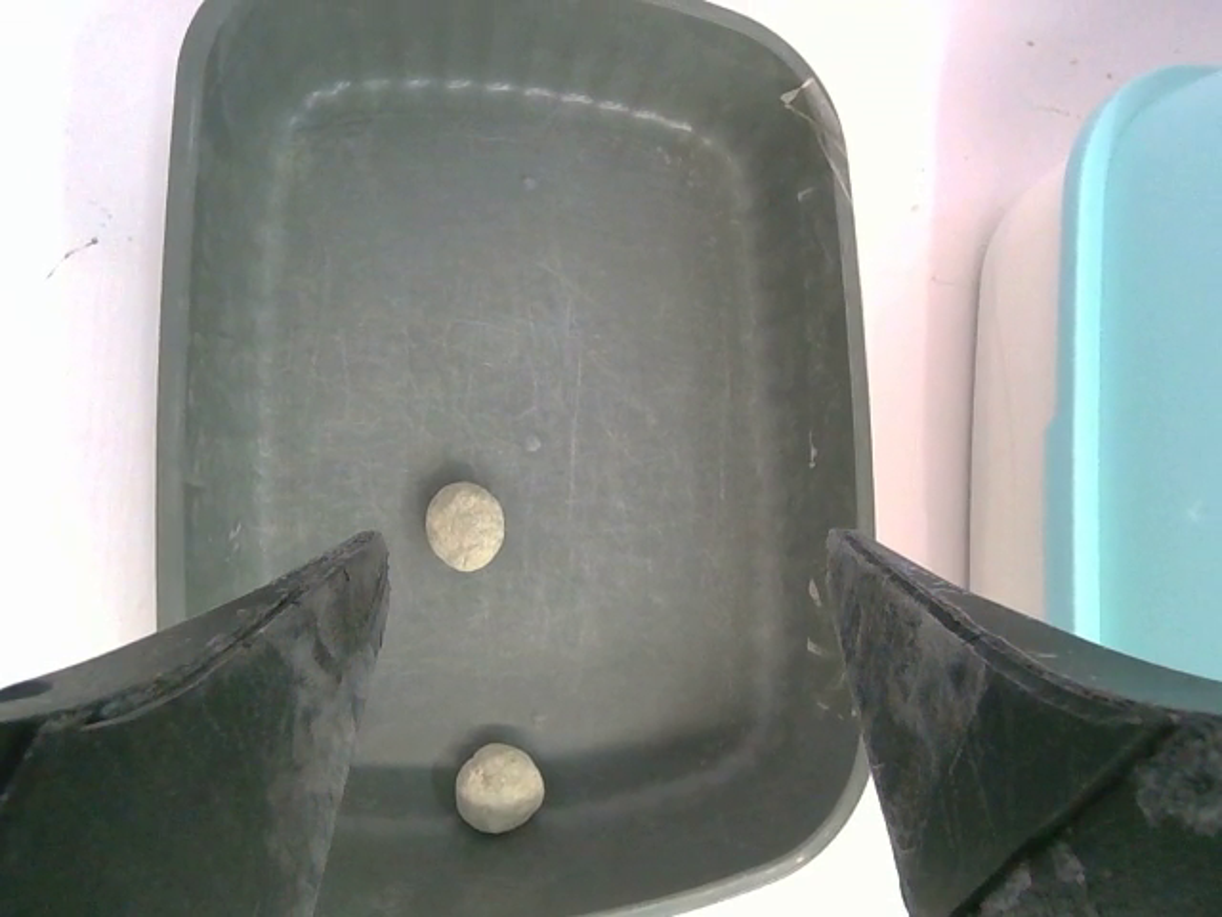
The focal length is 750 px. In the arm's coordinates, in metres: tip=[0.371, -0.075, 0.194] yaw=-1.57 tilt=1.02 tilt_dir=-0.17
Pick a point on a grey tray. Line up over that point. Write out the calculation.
Grey tray: at (520, 247)
Spot straight below the gripper: (500, 552)
Gap right in the image ≈ 0.006 m
Gap up in the image ≈ 0.135 m
Image right, in the arm's axes = (cos(yaw), sin(yaw)) = (cos(-1.57), sin(-1.57)) = (0.001, -1.000)
Image up, in the arm's axes = (-sin(yaw), cos(yaw)) = (1.000, 0.001)
Move = gap right × image right + gap up × image up = 0.006 × (0.001, -1.000) + 0.135 × (1.000, 0.001) = (0.135, -0.006) m
New position = tip + move = (0.371, -0.075) + (0.135, -0.006) = (0.506, -0.081) m
Length of the move = √(0.135² + (-0.006)²) = 0.135 m
Lined up before the move (within 0.02 m)? 0.135 ≥ 0.02, so no
